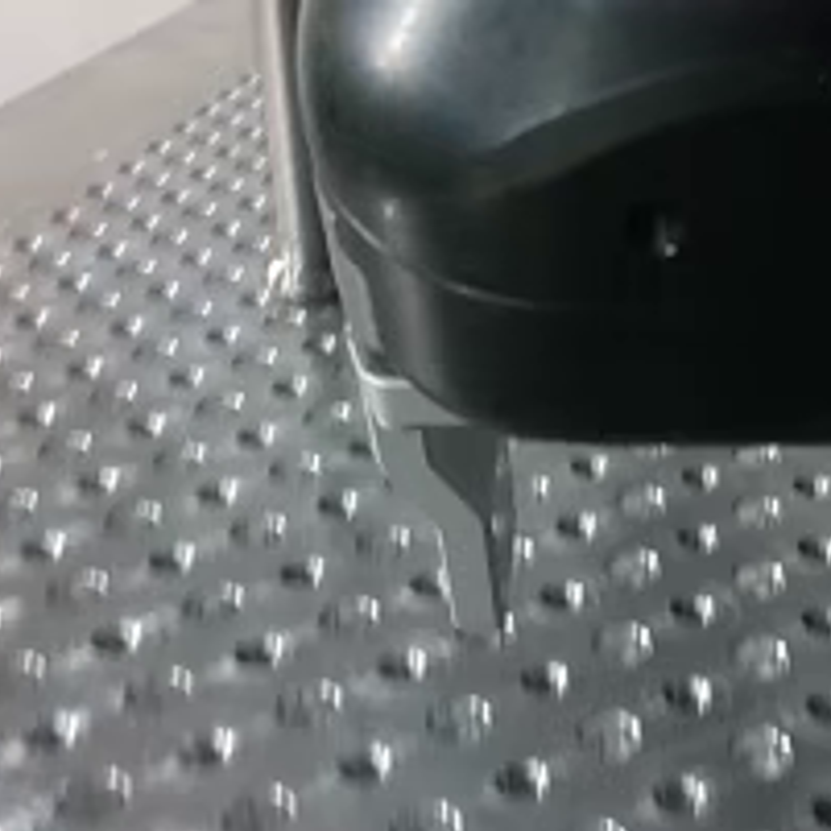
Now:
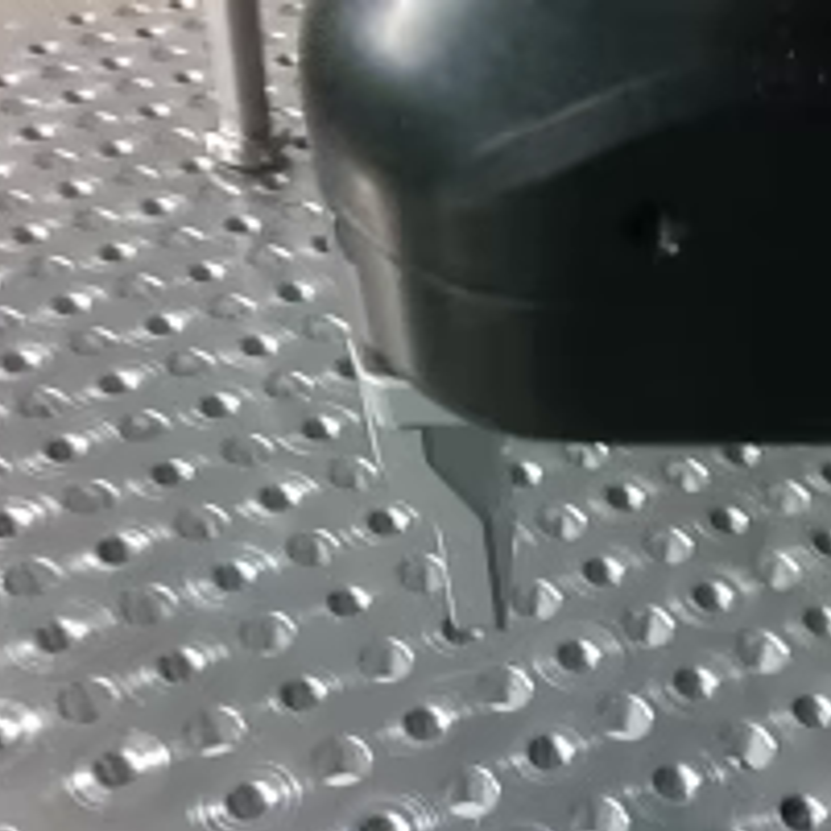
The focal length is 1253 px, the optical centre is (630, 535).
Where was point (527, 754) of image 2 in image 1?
[817, 826]
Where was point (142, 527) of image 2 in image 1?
[280, 630]
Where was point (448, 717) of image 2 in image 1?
[707, 795]
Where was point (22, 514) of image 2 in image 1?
[133, 632]
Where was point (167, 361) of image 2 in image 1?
[265, 468]
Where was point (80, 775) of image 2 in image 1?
out of view
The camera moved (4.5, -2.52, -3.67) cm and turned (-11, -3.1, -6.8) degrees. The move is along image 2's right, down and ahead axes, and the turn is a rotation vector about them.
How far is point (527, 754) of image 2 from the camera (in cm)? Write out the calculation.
In image 1: (817, 826)
Lens distortion: small
Corrected for the turn = (817, 826) rotated by (11, 3.1, 6.8) degrees = (860, 606)
Disparity in x = 860 − 527 = 333 px
Pixels from centre = 860 − 630 = 230 px
Depth = (focal length × move right − pixels from centre × move ahead) / disparity = (1253 × 4.5 − 230 × (-3.67)) / 333 = (5638.5 − (-844.1)) / 333 = 6482.6 / 333 = 19.5 cm
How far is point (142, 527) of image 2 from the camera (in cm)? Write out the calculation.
In image 1: (280, 630)
Lens distortion: small
Corrected for the turn = (280, 630) rotated by (11, 3.1, 6.8) degrees = (356, 351)
Disparity in x = 356 − 142 = 214 px
Pixels from centre = 356 − 630 = -274 px
Depth = (focal length × move right − pixels from centre × move ahead) / disparity = (1253 × 4.5 − (-274) × (-3.67)) / 214 = (5638.5 − 1005.58) / 214 = 4632.92 / 214 = 21.6 cm
